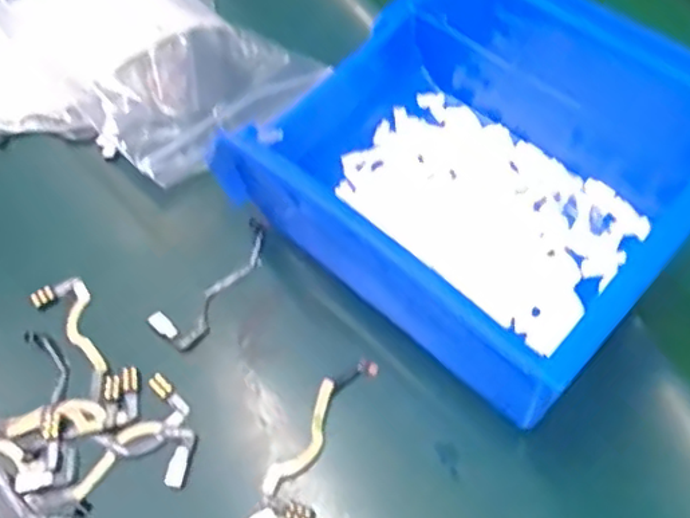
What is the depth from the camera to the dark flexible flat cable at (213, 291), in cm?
26.6
